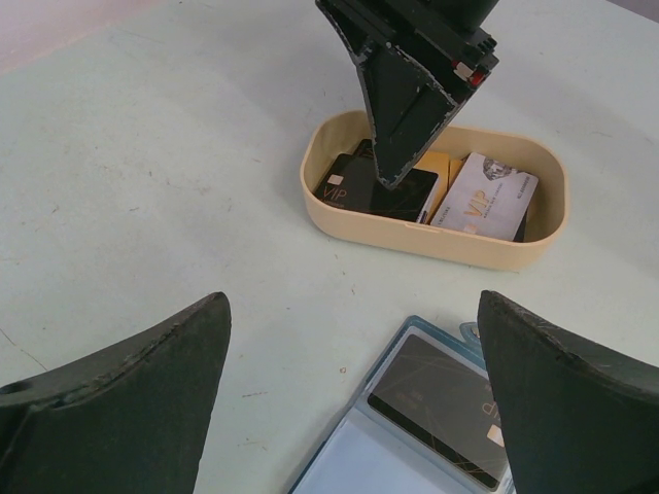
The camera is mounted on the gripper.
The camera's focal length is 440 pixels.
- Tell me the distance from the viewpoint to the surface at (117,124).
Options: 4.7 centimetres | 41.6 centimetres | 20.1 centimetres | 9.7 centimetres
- 41.6 centimetres
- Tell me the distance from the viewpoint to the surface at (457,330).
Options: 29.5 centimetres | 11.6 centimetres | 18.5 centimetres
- 29.5 centimetres
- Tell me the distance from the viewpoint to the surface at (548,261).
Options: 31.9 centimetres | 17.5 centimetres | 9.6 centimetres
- 31.9 centimetres
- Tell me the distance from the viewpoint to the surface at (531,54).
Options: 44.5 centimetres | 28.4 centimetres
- 44.5 centimetres
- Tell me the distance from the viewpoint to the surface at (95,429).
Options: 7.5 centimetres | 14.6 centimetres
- 7.5 centimetres
